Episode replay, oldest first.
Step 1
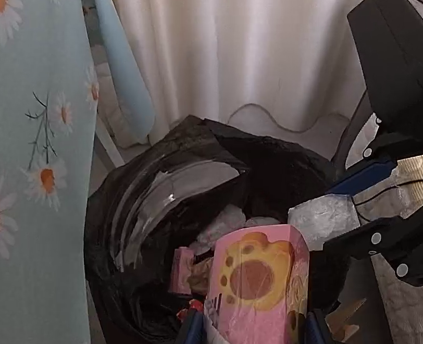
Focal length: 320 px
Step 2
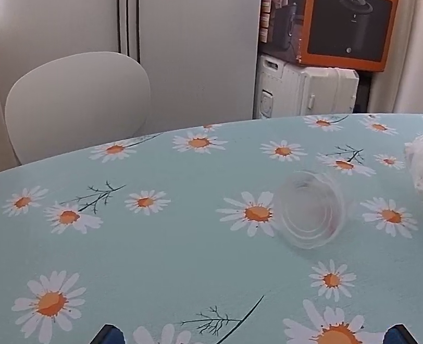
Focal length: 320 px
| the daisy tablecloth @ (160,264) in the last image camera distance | 22.7 centimetres |
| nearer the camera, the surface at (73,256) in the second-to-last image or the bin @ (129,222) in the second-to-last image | the surface at (73,256) in the second-to-last image |
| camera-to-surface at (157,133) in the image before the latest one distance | 93.2 centimetres |
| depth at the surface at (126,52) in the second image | 105.9 centimetres |
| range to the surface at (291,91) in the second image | 111.8 centimetres |
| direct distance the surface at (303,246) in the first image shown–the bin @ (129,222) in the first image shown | 26.3 centimetres |
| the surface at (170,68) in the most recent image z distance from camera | 114.8 centimetres |
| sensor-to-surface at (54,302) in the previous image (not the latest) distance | 18.4 centimetres |
